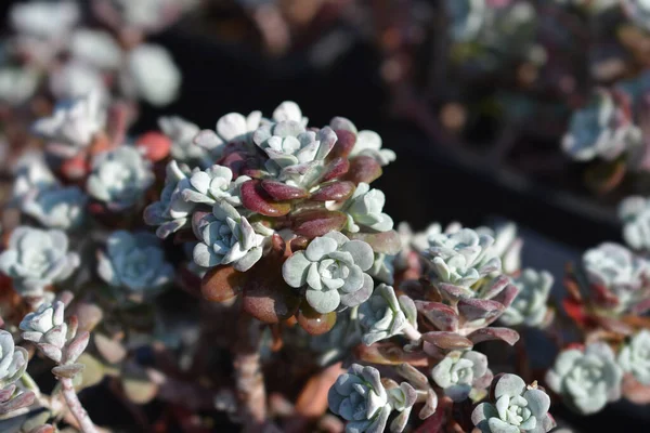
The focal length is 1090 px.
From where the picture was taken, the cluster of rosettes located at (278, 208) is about 23.4 centimetres away.
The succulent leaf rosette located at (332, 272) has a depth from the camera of 23.1 centimetres.
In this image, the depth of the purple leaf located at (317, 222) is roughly 23.2 centimetres.
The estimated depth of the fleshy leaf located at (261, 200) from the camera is 23.3 centimetres.
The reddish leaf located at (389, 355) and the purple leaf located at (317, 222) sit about 3.6 centimetres from each other.
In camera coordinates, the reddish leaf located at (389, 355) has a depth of 24.5 centimetres.
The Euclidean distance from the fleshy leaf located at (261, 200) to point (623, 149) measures 15.3 centimetres.
